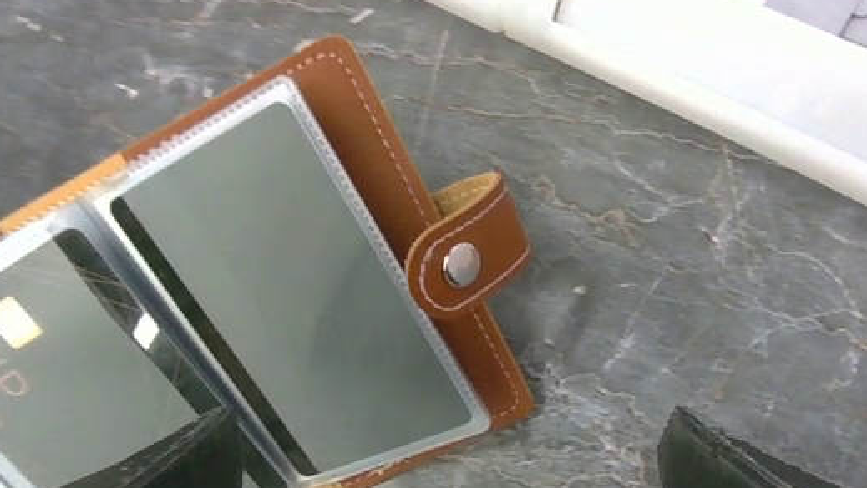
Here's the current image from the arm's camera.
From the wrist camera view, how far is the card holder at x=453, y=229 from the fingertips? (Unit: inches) 1.6
